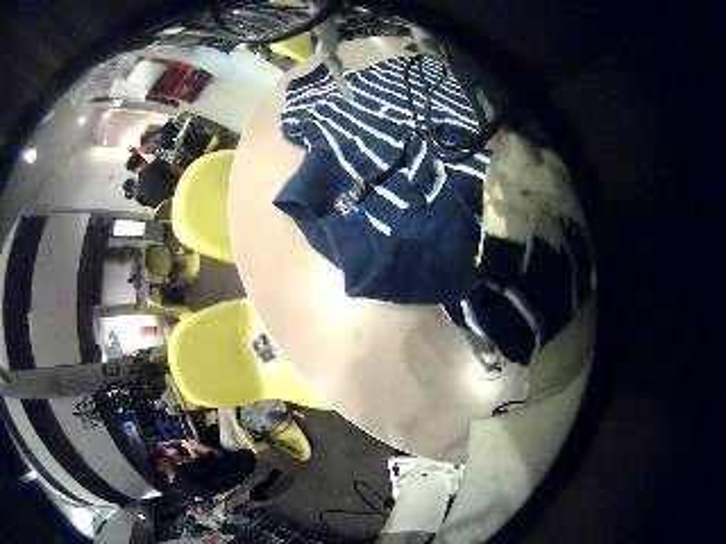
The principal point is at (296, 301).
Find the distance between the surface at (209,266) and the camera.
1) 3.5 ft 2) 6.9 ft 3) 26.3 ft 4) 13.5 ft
2

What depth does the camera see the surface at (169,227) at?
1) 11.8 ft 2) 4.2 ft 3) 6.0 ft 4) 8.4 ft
1

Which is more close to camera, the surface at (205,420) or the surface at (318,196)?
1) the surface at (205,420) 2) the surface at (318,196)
2

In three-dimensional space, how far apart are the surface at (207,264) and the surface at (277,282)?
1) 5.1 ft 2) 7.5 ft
2

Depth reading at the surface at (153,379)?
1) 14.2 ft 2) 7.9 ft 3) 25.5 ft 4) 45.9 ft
2

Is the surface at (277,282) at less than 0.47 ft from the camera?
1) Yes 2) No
2

